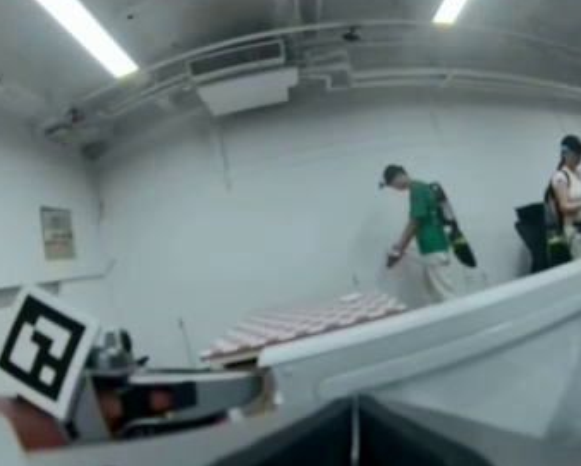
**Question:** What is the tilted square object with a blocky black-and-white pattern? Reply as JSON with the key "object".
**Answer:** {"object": "fiducial marker"}

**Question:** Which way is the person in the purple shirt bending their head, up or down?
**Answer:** Down, but the shirt is green.

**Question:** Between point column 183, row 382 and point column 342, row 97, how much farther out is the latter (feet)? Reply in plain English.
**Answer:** Point column 342, row 97 sits 9.5 ft further back.

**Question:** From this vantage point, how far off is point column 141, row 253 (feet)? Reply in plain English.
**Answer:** It's 10.3 ft away.

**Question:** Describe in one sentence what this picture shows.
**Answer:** A wide-angle view of a white-walled room with two people wearing gear on their backs, a table with a checkered cover, and a tilted black-and-white marker at the left.

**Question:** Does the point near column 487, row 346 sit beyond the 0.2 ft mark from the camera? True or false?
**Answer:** True.

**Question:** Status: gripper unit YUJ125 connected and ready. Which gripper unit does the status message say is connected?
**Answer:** The connected gripper unit is YUJ125.

